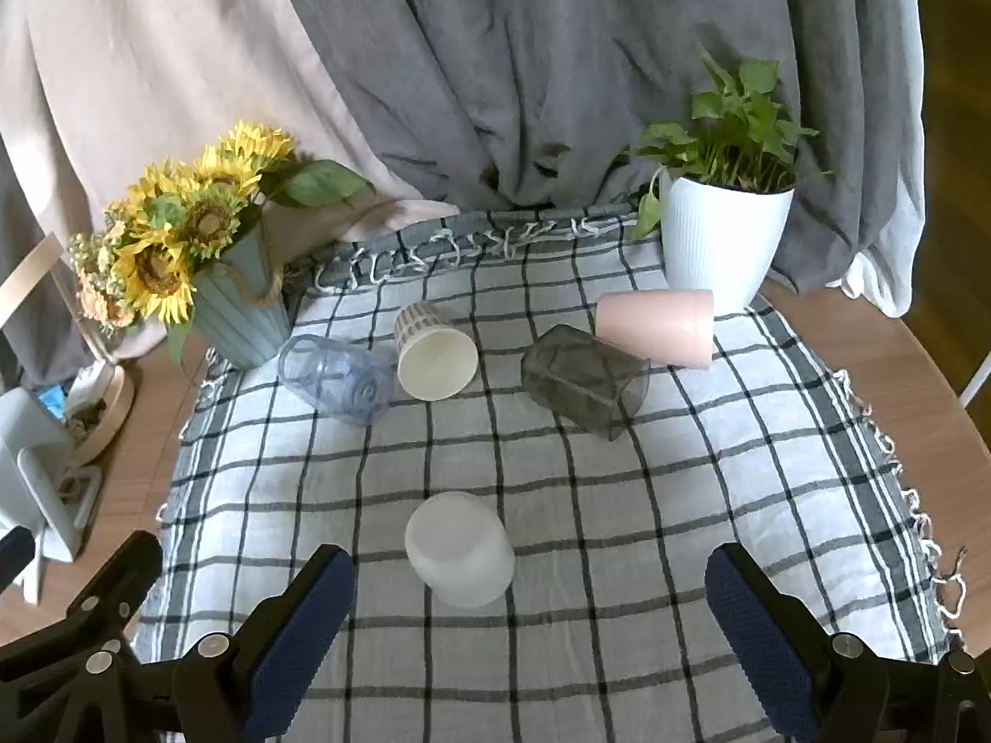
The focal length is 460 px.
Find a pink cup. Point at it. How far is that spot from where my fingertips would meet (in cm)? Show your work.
Where the fingertips would meet: at (533, 545), depth ≈ 12.9 cm
Pink cup: at (658, 324), depth ≈ 38.6 cm
Forward = object depth - fingertip depth = 38.6 - 12.9 = 25.7 cm
Right of the fingertips ≈ 11.1 cm
Down from the fingertips ≈ -11.7 cm
Straight-line distance = √(forward² + right² + down²) = √(25.7² + 11.1² + (-11.7)²) = 30.3 cm
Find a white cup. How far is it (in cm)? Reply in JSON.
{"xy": [457, 545], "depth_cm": 27.2}
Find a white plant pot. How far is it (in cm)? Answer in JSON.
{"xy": [720, 236], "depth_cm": 38.9}
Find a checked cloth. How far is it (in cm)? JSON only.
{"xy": [599, 687], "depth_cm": 26.2}
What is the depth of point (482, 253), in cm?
57.3
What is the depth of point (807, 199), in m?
0.425
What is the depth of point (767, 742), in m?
0.217
